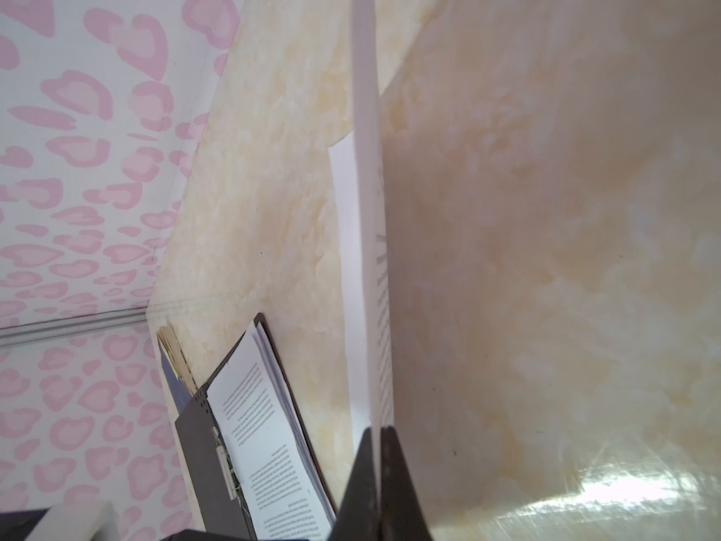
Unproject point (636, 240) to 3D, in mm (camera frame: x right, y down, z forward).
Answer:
(119, -12, 123)

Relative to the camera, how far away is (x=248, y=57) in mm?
335

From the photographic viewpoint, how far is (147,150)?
479mm

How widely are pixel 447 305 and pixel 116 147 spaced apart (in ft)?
1.712

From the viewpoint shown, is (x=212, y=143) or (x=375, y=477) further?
(x=212, y=143)

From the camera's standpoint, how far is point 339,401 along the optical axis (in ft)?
0.917

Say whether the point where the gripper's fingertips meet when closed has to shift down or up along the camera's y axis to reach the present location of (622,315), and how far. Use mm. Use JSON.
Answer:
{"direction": "up", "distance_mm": 32}

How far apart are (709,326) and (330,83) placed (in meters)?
0.267

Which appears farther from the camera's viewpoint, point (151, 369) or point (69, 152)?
point (151, 369)

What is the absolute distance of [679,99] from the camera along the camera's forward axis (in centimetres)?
11.0

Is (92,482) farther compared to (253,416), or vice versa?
(92,482)

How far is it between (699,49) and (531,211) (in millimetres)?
77

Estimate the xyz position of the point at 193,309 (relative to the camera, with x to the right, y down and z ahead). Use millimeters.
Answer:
(-292, 65, 552)

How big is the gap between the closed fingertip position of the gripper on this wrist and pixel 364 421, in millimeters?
176

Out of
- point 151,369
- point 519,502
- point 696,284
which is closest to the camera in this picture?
point 696,284

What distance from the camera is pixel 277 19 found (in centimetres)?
29.2

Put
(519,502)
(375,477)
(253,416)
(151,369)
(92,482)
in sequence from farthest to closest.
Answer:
1. (151,369)
2. (92,482)
3. (253,416)
4. (519,502)
5. (375,477)

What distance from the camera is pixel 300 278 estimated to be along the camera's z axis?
30.5 centimetres

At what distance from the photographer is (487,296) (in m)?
0.171

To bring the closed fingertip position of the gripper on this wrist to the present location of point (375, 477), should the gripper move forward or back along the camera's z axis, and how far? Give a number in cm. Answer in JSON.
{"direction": "back", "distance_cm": 2.3}

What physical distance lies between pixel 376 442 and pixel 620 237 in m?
0.132

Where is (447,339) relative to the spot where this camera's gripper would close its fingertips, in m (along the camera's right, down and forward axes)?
(0.052, -0.009, 0.099)

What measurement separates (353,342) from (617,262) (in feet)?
0.612

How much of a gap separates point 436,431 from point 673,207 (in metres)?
0.173

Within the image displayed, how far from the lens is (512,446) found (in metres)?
0.168

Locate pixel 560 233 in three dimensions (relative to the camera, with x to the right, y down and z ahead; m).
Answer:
(0.098, -0.017, 0.142)

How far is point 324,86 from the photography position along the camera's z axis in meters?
0.253
